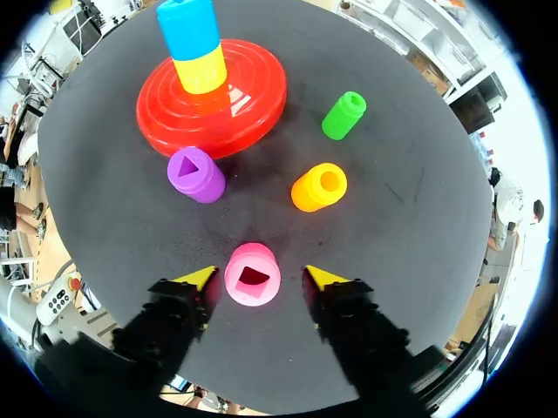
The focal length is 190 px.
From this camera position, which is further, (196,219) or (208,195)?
(196,219)

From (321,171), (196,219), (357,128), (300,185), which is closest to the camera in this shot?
(321,171)

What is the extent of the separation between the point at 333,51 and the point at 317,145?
0.182m

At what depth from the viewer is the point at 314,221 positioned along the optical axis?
0.166 meters

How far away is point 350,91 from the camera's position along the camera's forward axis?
0.188 metres

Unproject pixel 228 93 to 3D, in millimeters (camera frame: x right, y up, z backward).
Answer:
(-37, 104, -149)

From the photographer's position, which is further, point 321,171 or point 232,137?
point 232,137

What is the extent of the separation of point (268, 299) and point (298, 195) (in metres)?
0.082

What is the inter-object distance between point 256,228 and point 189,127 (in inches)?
4.28

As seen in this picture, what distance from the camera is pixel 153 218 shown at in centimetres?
15.6

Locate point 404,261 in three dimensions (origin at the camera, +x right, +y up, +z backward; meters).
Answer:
(0.164, -0.070, -0.170)

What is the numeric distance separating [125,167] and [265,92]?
169 millimetres

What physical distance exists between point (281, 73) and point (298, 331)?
26.9 centimetres

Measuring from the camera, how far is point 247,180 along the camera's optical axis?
0.166 meters

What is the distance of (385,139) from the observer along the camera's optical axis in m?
0.184

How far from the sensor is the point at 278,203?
0.166 metres

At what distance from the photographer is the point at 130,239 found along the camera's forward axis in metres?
0.151

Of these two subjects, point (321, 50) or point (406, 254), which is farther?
point (321, 50)

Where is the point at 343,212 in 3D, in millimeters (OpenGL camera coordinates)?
(73, -8, -169)

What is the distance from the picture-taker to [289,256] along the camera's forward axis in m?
0.162

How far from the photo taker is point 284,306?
157 mm

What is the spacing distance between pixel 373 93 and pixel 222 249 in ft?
0.889

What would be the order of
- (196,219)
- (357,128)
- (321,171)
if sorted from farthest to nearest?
1. (357,128)
2. (196,219)
3. (321,171)
